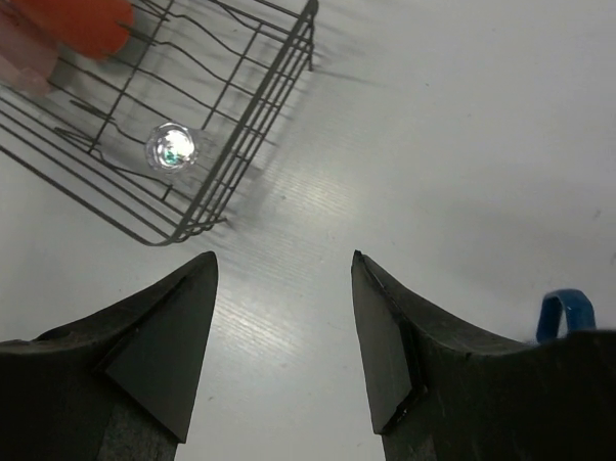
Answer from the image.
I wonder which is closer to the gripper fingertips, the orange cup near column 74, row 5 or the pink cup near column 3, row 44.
the orange cup
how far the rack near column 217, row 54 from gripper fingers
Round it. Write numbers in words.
thirty-five centimetres
